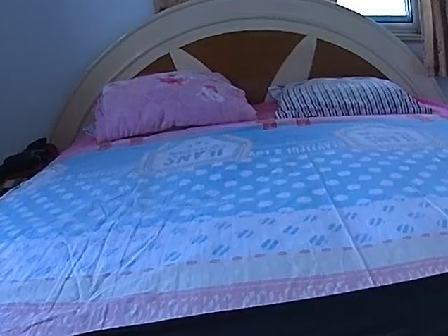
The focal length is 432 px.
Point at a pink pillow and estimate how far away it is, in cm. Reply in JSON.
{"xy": [173, 105], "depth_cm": 153.0}
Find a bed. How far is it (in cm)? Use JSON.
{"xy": [219, 225], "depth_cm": 75.0}
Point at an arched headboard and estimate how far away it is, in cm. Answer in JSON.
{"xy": [247, 28], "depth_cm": 180.0}
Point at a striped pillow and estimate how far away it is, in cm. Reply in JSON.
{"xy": [349, 98], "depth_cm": 160.7}
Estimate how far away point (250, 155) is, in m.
1.155
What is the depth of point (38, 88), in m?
1.960
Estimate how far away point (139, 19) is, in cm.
185.0
